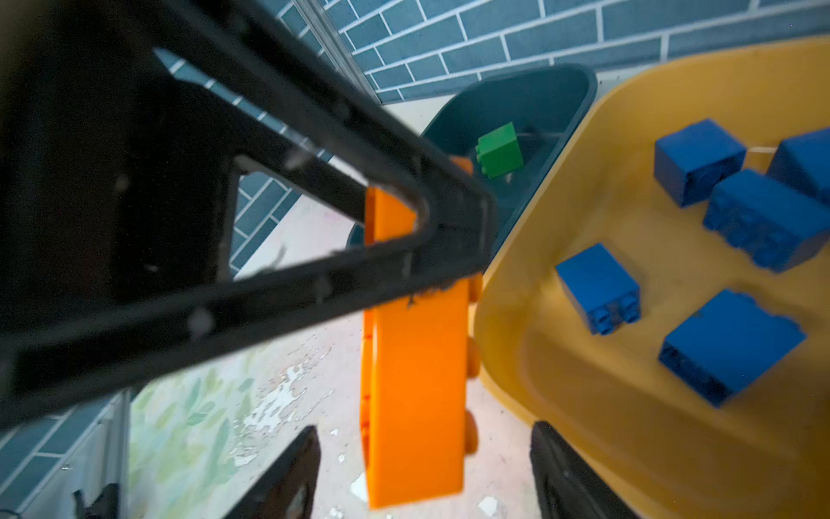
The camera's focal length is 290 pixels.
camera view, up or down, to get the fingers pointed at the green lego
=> up
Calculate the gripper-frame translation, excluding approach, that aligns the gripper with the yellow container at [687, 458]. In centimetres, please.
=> 13.4 centimeters to the right, then 5.7 centimeters down
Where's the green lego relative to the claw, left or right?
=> right
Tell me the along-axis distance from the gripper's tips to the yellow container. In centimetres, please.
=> about 2.8 centimeters
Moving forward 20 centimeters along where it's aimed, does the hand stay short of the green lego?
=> yes
